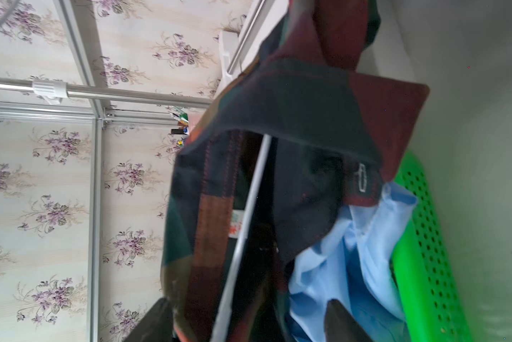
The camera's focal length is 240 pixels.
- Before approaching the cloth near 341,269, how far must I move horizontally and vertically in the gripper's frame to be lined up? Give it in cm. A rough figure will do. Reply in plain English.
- It's 7 cm to the right and 5 cm down in the gripper's frame.
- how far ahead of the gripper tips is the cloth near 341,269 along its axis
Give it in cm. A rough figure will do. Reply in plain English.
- 7 cm or so.
